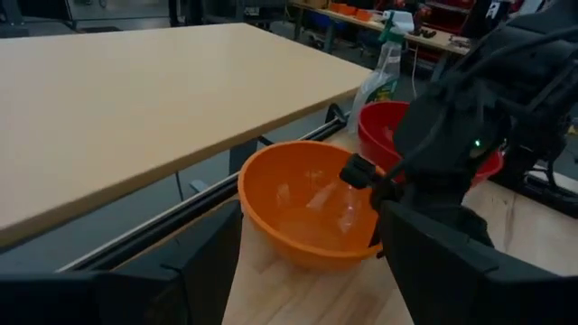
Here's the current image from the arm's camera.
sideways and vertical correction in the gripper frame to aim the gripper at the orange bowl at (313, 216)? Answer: right by 2.4 cm and down by 17.5 cm
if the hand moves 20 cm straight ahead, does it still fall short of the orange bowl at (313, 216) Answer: yes
